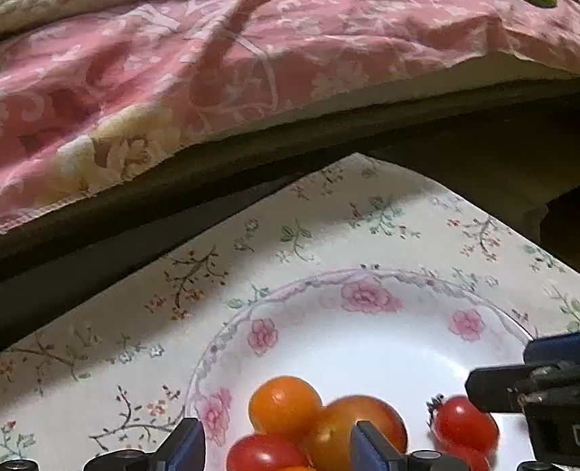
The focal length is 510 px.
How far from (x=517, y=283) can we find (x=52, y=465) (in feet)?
1.024

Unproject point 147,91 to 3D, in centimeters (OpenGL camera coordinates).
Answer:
(-8.0, 8.4, -27.2)

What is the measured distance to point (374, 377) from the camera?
0.260m

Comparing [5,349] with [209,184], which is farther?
[209,184]

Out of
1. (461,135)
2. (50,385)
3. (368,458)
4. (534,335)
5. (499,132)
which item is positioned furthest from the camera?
(499,132)

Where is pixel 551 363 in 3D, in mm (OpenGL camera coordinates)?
(92, -42, -157)

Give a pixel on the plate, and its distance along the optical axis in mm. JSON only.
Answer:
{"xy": [370, 292], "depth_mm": 285}

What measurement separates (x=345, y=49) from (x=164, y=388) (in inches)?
10.15

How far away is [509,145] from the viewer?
525 millimetres

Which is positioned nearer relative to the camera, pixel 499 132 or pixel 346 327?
pixel 346 327

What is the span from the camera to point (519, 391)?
0.162 m

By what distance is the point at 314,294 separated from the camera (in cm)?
28.2

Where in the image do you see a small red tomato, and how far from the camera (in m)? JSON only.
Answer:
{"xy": [265, 463], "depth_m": 0.192}

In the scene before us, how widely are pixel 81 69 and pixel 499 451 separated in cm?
30.4

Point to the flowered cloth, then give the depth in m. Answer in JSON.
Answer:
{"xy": [118, 373], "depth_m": 0.273}

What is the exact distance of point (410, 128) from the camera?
428 millimetres

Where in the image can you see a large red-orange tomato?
(343, 429)

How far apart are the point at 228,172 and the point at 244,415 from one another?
0.177 m

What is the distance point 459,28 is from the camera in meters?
0.397

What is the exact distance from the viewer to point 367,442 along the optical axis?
0.394ft

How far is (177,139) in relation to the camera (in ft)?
0.965
